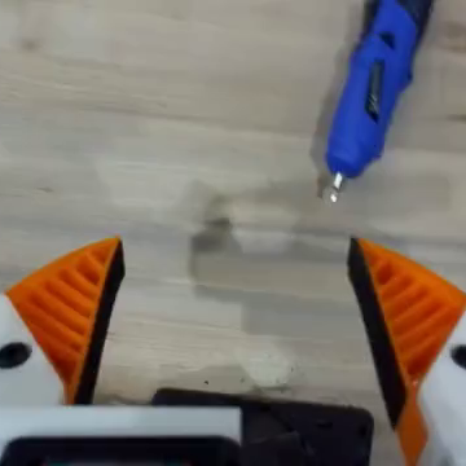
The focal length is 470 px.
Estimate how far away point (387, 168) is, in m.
0.43
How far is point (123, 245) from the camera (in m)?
0.44
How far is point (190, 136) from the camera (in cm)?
43.0
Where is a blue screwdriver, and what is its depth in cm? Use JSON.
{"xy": [379, 77], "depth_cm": 38.3}
